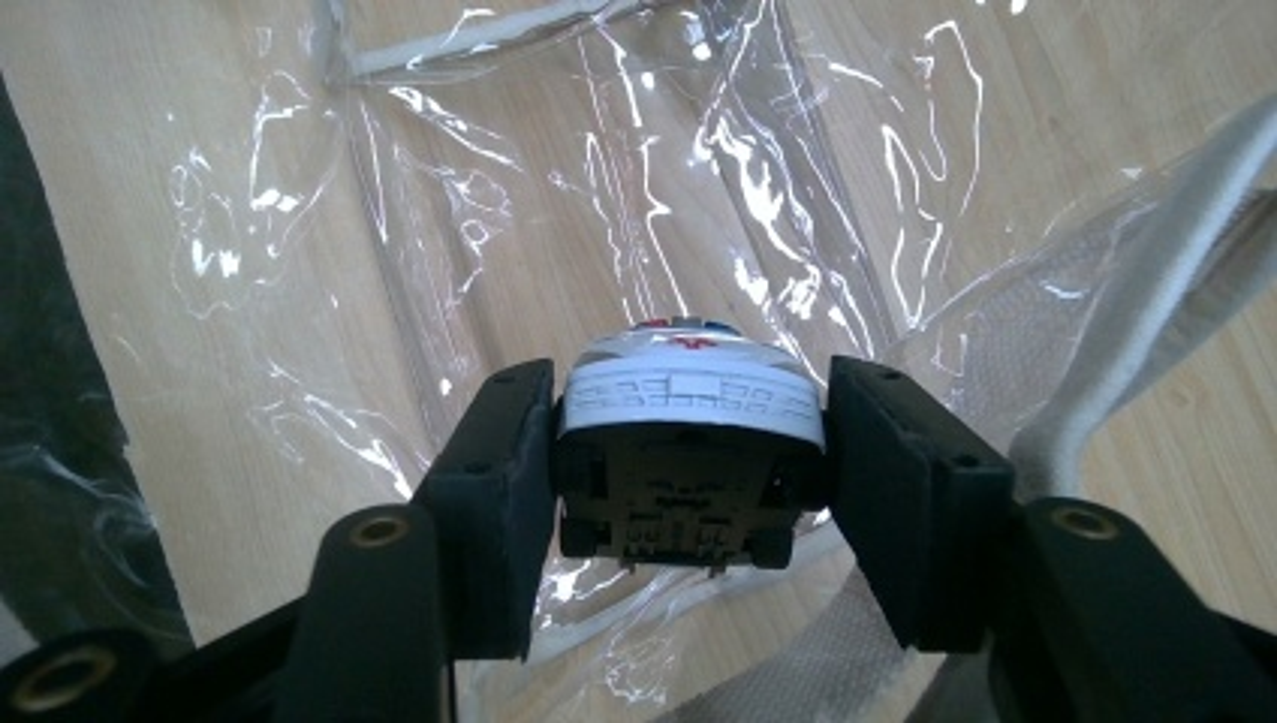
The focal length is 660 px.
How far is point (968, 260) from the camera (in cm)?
29.0
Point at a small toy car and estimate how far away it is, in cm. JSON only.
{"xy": [691, 438], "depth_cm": 9.1}
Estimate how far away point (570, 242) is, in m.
0.269
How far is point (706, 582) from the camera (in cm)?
26.2
